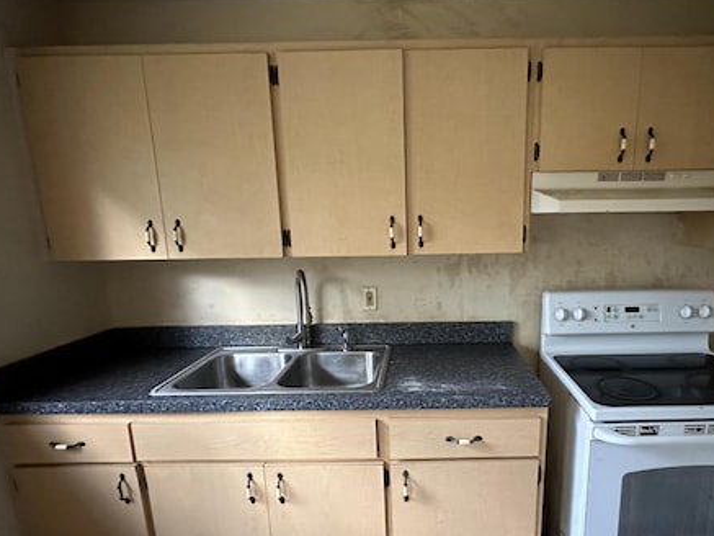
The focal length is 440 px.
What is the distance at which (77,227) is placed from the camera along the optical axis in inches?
75.0

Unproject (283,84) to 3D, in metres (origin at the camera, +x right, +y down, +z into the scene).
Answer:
(-0.25, -0.66, 1.72)

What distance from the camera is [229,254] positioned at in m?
1.82

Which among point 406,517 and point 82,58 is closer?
point 406,517

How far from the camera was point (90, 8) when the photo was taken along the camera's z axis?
83.5 inches

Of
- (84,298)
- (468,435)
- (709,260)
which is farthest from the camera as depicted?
(84,298)

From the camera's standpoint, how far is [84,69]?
1.82 metres

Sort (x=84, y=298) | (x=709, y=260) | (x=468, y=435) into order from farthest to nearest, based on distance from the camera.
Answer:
(x=84, y=298) > (x=709, y=260) > (x=468, y=435)

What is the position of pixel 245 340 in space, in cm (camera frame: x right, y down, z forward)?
(-50, 35, 215)

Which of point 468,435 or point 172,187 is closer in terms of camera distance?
point 468,435

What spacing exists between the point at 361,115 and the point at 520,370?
1.14m

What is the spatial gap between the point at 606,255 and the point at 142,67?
2.01 m

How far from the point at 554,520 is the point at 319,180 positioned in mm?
1694

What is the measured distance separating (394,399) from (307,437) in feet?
1.10

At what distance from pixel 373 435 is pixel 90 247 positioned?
1325 mm

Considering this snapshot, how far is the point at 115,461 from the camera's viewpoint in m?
1.64

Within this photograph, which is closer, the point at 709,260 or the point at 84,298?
the point at 709,260

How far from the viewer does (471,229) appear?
168 cm

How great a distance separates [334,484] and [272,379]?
0.51 m

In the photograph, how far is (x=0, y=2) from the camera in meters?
1.87

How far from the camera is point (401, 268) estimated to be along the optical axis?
2029 mm

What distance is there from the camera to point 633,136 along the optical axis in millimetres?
1532

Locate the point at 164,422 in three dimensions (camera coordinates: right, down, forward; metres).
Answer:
(-0.65, 0.54, 1.60)
